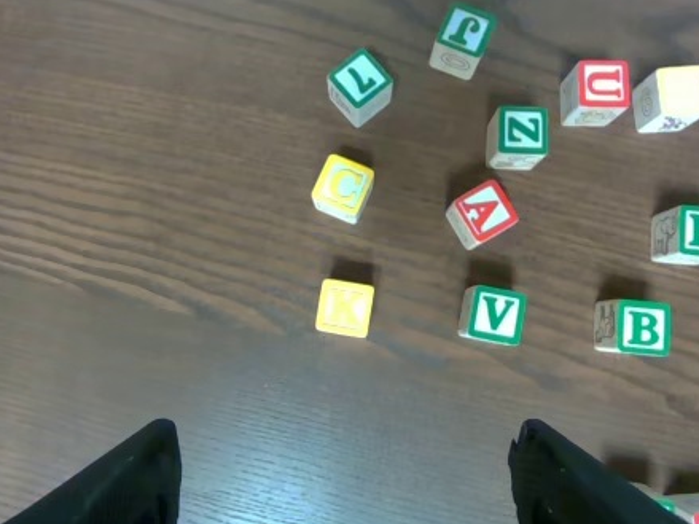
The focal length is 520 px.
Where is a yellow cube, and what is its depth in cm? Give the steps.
Position in the image: (343, 312)
Edge pixels: (318, 304), (370, 312)
Apparent span = √((370 − 318)² + (312 − 304)²) = 53 px
Real span ≈ 3.0 cm
Distance = focal length × real span / apparent span = 520 × 3.0 / 53 = 29.4 cm
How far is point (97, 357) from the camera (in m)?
0.33
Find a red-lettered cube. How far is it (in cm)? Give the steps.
Position in the image: (481, 212)
Edge pixels: (468, 193), (494, 235)
Apparent span = √((494 − 468)² + (235 − 193)²) = 49 px
Real span ≈ 2.9 cm
Distance = focal length × real span / apparent span = 520 × 2.9 / 49 = 30.8 cm
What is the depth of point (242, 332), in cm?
32.9
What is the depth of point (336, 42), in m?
0.35
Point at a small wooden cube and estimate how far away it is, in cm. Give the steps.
Position in the image: (672, 97)
Edge pixels: (669, 67), (674, 130)
Apparent span = √((674 − 669)² + (130 − 67)²) = 63 px
Real span ≈ 3.9 cm
Distance = focal length × real span / apparent span = 520 × 3.9 / 63 = 32.2 cm
